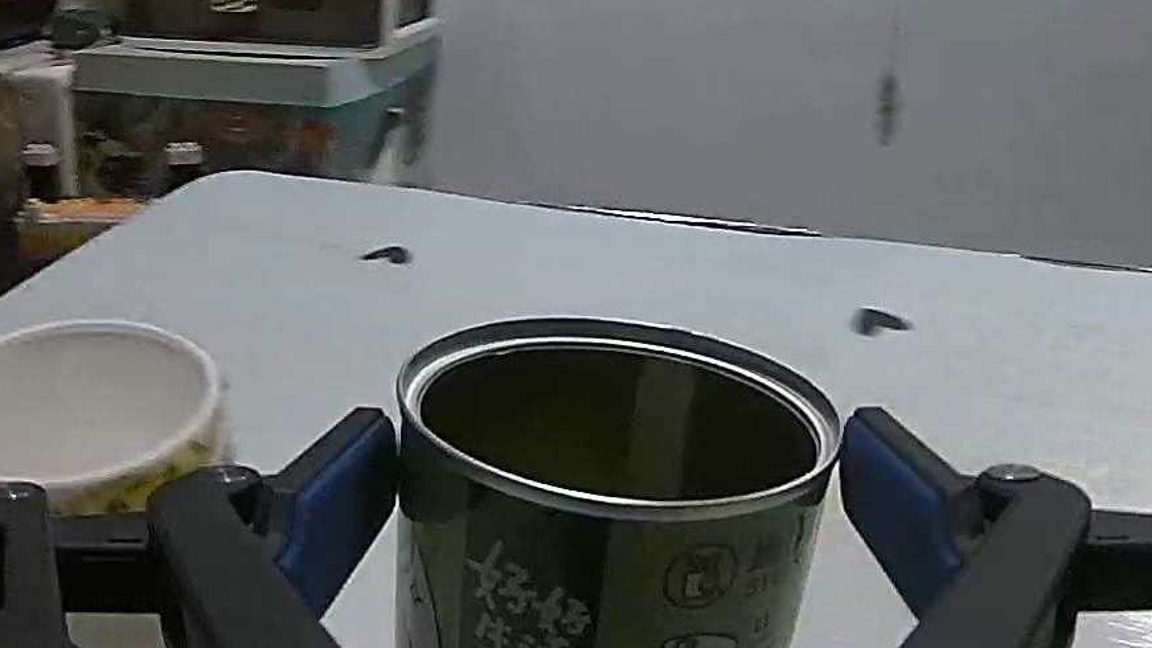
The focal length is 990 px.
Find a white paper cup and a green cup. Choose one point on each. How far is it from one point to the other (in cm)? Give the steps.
White paper cup: at (89, 410), depth ≈ 16.9 cm
Green cup: at (661, 536), depth ≈ 11.6 cm
Gap in the image plane ≈ 10.7 cm
Depth gap = 16.9 - 11.6 = 5.3 cm
Straight-line distance = √(gap in the image plane² + depth gap²) = √(10.7² + 5.3²) = 11.9 cm
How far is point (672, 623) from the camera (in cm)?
11.9
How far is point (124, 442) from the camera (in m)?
0.163
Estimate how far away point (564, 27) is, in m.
1.158
